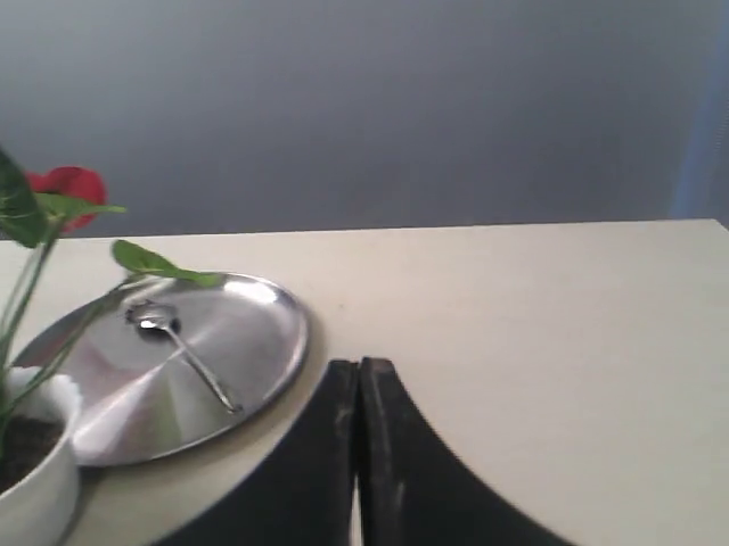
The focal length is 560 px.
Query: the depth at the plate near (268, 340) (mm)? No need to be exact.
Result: 518
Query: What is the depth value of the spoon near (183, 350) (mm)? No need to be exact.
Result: 512
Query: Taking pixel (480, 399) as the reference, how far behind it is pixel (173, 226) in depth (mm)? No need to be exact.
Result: 606
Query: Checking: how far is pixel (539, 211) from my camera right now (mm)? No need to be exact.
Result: 1015
